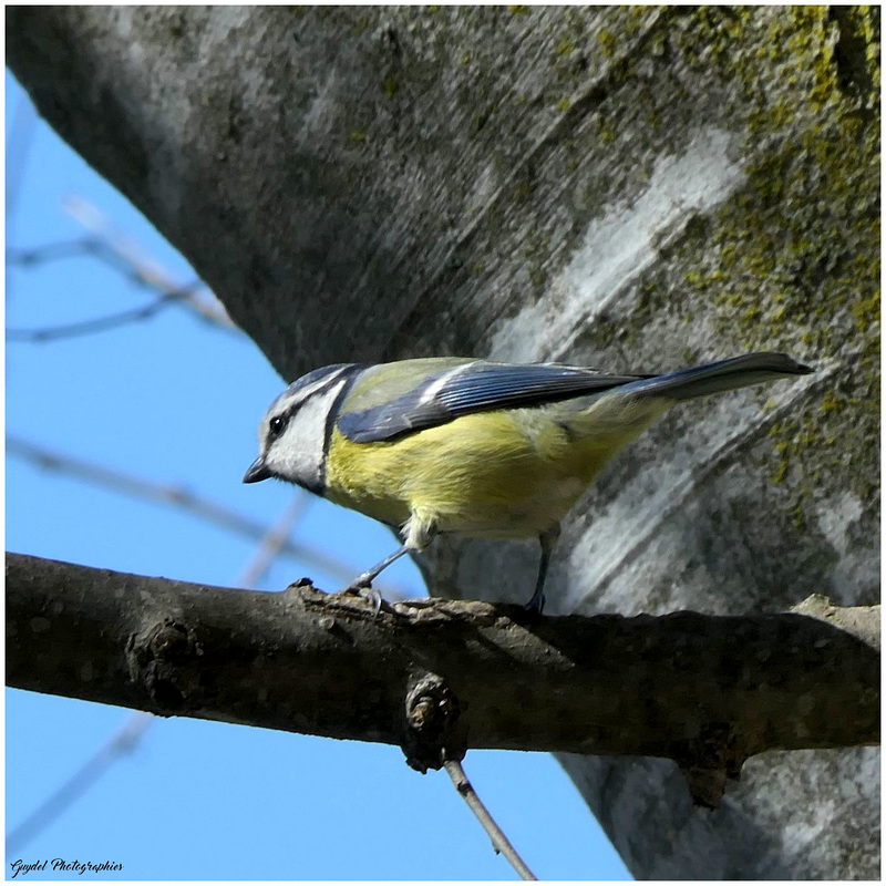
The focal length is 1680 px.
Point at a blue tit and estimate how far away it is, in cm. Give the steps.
Location: (474, 438)
Opposite edges: (244, 477), (811, 371)
Span in the image = √((811 − 244)² + (477 − 371)²) = 577 px
True span ≈ 12.1 cm
Distance = focal length × true span ÷ span in the image = 1680 × 12.1 ÷ 577 = 35.2 cm
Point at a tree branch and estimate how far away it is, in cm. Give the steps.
Location: (465, 653)
Opposite edges: (13, 634), (877, 700)
Span in the image = √((877 − 13)² + (700 − 634)²) = 867 px
True span ≈ 14.6 cm
Distance = focal length × true span ÷ span in the image = 1680 × 14.6 ÷ 867 = 28.3 cm
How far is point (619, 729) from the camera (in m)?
0.29
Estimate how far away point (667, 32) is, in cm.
34.3
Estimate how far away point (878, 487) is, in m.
0.33
